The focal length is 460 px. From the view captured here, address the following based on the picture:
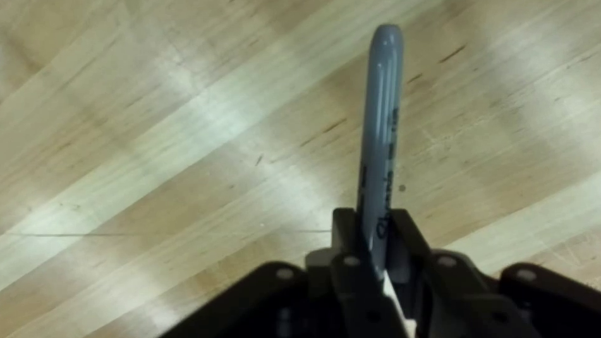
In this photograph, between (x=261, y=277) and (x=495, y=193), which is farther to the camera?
(x=495, y=193)

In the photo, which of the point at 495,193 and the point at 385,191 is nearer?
the point at 385,191

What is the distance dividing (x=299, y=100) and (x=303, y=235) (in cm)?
6.9

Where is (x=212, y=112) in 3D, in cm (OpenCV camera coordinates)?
(-4.1, -2.6, 21.6)

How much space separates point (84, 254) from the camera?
0.25m

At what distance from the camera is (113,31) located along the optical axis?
20.9 cm

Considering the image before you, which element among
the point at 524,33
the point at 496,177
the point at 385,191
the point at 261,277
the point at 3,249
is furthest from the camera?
the point at 3,249

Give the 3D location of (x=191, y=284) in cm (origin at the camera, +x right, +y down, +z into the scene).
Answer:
(-5.9, 6.3, 24.9)

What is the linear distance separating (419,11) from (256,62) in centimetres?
7.2

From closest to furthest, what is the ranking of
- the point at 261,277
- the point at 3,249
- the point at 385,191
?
the point at 261,277 → the point at 385,191 → the point at 3,249

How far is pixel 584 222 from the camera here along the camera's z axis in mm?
218

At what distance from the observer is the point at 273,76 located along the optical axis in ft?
0.68

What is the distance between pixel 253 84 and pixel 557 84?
0.424ft

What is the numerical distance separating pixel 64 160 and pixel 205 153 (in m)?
0.07

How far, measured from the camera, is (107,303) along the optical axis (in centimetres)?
25.8

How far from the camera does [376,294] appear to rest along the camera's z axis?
4.11 inches

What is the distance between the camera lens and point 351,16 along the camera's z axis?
0.647 feet

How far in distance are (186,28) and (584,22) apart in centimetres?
16.4

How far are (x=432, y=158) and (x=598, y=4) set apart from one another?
8.6 cm

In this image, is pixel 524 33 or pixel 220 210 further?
pixel 220 210

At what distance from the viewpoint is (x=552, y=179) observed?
0.697 feet

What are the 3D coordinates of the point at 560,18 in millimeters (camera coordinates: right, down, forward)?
(103, -60, 190)

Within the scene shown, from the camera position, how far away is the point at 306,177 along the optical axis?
22.3cm
